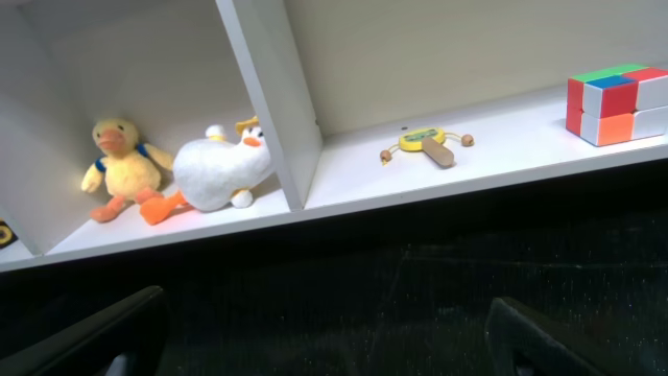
Your fingertips get to the multicoloured cube at (618, 94) if you move the hand 22 cm to the right, 2 cm up and 20 cm forward.
When the yellow plush duck at (128, 171) and the small wooden rattle are compared by distance to the fingertips, the closer is the small wooden rattle.
In the gripper's forward direction, the gap from the tips to the white plush duck at (221, 167) measures 23 cm.
The side-to-side move that centers the gripper on the white plush duck at (221, 167) is 11 cm to the left.
